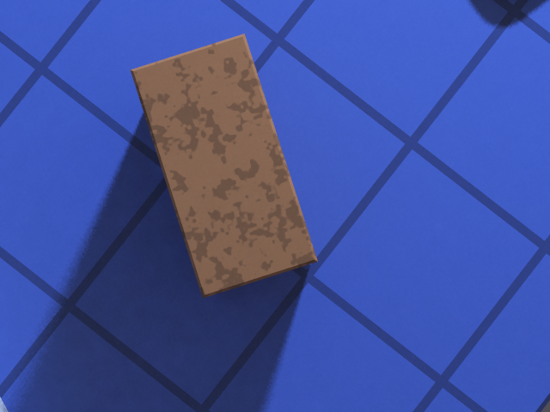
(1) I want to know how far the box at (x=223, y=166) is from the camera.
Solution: 339 mm.
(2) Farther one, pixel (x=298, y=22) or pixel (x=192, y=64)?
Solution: Pixel (x=298, y=22).
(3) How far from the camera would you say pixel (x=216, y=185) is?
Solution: 338 mm.
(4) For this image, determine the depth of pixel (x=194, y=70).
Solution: 340 mm.
